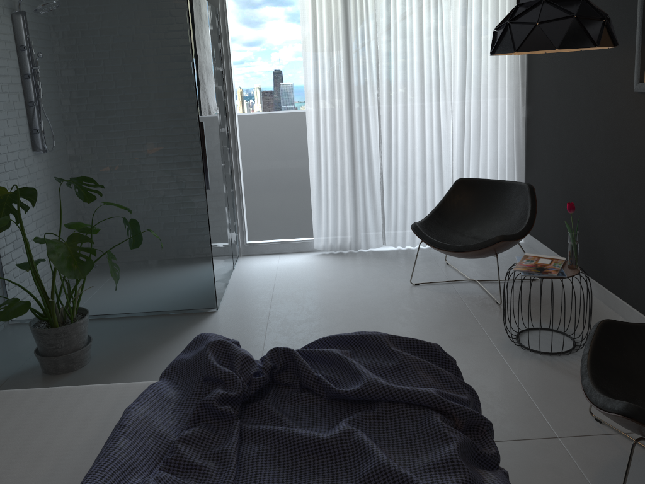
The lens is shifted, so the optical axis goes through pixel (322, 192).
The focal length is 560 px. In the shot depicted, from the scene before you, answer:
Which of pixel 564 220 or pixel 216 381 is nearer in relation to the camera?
pixel 216 381

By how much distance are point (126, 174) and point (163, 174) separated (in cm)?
24

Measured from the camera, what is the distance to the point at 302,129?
4787mm

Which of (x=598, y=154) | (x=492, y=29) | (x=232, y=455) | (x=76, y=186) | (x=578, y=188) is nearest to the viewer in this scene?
(x=232, y=455)

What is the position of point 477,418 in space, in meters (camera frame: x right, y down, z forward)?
(0.43, 0.63, 1.56)

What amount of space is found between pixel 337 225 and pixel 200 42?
1.96m

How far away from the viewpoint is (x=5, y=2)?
11.0ft

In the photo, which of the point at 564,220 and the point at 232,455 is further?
the point at 564,220

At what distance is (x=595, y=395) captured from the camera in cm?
190

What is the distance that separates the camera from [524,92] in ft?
15.2

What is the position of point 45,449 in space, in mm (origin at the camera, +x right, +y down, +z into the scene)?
(-846, 784, 1696)

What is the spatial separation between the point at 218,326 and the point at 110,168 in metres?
1.22

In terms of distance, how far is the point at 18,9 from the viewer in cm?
336

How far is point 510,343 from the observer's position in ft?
10.2

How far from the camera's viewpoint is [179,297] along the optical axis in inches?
147

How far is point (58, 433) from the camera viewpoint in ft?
5.82

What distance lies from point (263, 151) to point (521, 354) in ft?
8.91

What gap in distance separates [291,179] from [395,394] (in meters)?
3.42

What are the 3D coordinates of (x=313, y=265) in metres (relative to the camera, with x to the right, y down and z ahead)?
(-0.08, 0.60, 4.58)

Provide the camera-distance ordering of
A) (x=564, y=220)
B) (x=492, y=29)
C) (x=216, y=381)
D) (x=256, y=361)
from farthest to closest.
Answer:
(x=492, y=29), (x=564, y=220), (x=256, y=361), (x=216, y=381)

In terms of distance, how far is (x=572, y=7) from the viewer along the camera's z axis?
2.56 metres

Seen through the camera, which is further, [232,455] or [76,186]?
[76,186]

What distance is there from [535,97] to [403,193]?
1.31 m
